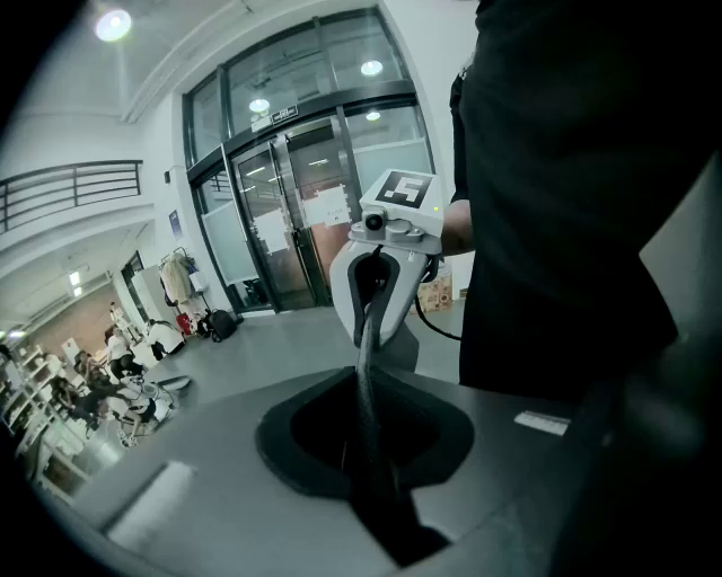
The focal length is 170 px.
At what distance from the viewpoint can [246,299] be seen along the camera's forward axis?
96.59 inches

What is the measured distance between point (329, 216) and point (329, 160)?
0.61 m

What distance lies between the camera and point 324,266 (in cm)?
204.8

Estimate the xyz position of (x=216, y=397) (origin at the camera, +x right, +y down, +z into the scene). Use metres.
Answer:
(-1.295, 1.001, 1.090)

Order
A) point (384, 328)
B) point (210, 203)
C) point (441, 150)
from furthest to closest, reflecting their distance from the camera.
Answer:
point (210, 203) → point (441, 150) → point (384, 328)

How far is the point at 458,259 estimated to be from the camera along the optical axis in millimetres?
1608

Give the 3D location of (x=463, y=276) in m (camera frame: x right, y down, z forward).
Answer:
(1.097, -0.100, 1.669)

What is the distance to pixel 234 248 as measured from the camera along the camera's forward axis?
205.9 centimetres

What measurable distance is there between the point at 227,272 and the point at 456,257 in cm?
308.2

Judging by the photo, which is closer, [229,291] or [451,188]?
[451,188]

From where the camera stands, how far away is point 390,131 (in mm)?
1435

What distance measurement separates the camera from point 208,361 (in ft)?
5.08

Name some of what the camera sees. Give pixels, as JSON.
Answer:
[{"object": "dust bag", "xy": [367, 371]}]

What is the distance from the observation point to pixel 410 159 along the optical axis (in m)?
1.53

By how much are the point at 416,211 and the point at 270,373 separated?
5.589ft

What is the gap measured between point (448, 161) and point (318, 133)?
1.36 m

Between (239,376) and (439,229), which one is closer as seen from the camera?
(439,229)

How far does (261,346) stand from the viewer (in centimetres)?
170.5
